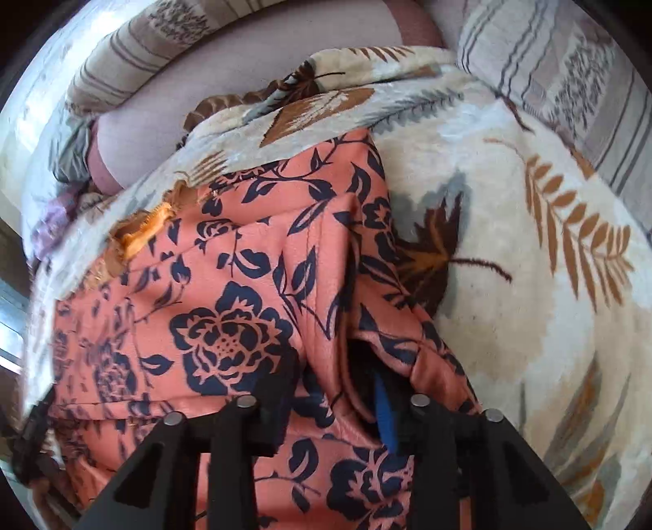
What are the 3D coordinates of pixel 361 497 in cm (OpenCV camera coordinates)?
(1.5, 9.6, 8.4)

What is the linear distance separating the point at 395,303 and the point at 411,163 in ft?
0.417

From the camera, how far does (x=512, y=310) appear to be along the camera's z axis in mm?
107

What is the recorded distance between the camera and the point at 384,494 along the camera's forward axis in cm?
8.2

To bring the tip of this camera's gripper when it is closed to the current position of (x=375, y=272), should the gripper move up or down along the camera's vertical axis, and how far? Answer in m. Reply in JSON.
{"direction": "up", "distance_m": 0.043}

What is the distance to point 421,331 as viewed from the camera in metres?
0.095

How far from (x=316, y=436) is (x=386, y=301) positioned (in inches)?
2.62

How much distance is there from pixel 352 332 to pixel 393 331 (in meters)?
0.015

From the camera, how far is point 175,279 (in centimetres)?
14.5

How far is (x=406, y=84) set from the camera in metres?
0.247

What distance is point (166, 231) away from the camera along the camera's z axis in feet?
0.536

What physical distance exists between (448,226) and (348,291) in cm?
8.6

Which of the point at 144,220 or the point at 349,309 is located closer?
the point at 349,309

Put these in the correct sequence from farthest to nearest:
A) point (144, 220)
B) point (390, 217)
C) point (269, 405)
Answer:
point (144, 220)
point (390, 217)
point (269, 405)

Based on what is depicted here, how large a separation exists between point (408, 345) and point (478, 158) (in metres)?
0.153

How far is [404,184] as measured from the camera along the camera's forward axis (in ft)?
0.529

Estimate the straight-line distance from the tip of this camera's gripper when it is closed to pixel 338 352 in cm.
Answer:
4.2

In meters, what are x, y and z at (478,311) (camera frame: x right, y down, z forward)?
(0.077, 0.013, 0.113)

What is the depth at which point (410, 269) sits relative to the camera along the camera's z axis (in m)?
0.134

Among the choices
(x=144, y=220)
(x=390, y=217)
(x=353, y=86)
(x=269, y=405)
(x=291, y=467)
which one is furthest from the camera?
(x=353, y=86)

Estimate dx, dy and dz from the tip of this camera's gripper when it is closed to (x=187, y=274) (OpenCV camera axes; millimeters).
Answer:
(-91, -44, 12)

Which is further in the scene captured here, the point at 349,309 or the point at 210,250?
the point at 210,250

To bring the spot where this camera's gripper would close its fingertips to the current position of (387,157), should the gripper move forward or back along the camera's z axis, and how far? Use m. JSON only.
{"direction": "forward", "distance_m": 0.050}

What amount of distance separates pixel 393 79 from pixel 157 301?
393mm

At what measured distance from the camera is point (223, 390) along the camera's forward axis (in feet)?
0.353

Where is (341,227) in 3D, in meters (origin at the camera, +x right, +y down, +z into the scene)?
(0.005, -0.023, 0.095)

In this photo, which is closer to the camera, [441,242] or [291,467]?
[291,467]
